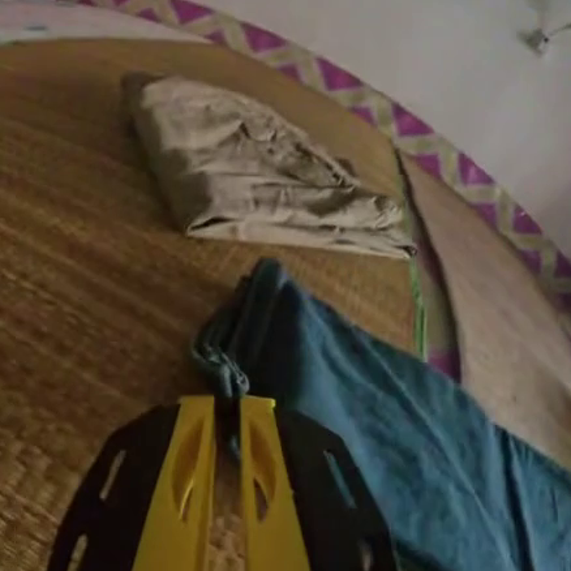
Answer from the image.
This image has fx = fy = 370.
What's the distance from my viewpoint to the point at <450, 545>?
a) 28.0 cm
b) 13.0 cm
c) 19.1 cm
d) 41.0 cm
a) 28.0 cm
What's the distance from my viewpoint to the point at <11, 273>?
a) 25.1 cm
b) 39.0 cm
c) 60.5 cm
a) 25.1 cm
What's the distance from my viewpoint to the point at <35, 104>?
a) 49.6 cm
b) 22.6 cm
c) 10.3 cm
a) 49.6 cm
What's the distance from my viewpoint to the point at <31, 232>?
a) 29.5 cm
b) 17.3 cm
a) 29.5 cm
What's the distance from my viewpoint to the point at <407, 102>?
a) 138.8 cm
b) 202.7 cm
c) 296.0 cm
b) 202.7 cm
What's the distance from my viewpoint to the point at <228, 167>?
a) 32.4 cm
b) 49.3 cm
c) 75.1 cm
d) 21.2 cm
b) 49.3 cm
